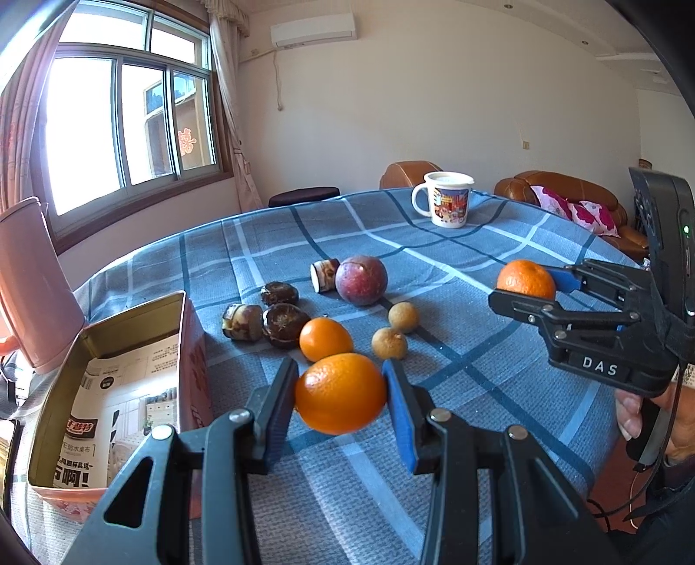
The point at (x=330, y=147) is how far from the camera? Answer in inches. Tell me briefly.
The point at (x=330, y=147) is at a depth of 86.9 in.

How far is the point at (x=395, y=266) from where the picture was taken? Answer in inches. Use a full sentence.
As far as I can tell, the point at (x=395, y=266) is 13.4 in from the camera.

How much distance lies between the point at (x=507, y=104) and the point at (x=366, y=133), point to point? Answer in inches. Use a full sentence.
distance from the point at (x=507, y=104) to the point at (x=366, y=133) is roughly 61.0 in

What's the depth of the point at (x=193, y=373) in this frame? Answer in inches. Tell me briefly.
The depth of the point at (x=193, y=373) is 6.2 in.

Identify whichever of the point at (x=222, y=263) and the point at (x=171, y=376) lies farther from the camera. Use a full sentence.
Of the two, the point at (x=222, y=263) and the point at (x=171, y=376), the farther is the point at (x=222, y=263).

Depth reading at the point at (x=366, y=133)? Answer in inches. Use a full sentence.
The range from the camera to the point at (x=366, y=133) is 83.0 in.

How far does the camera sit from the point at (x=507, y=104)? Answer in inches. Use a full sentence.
From the lens, the point at (x=507, y=104) is about 68.3 in away.

